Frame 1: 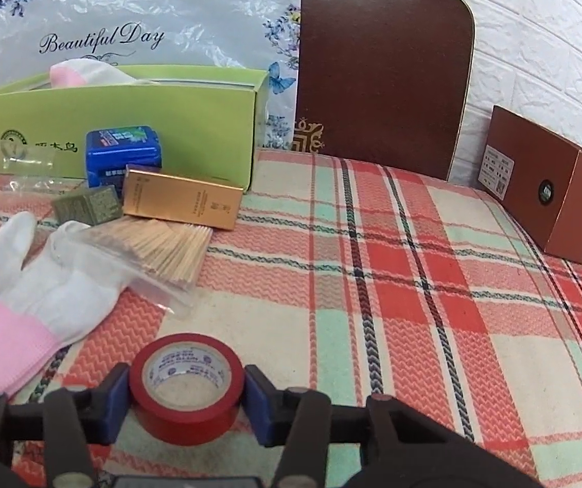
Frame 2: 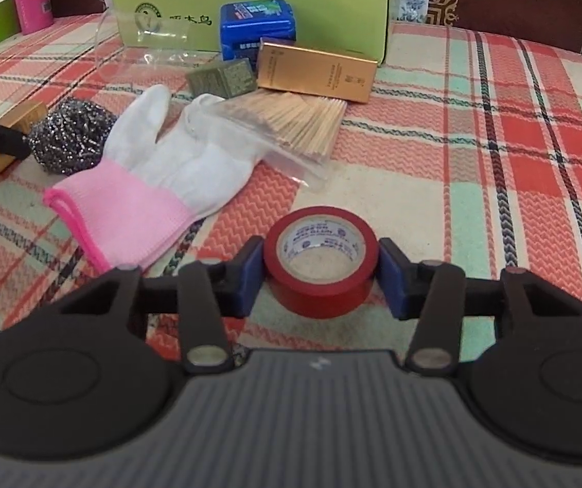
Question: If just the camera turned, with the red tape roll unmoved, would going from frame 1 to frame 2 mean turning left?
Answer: yes

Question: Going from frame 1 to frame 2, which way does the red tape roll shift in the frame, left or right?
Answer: right

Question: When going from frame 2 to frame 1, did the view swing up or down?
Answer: up

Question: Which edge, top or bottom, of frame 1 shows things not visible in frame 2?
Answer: top

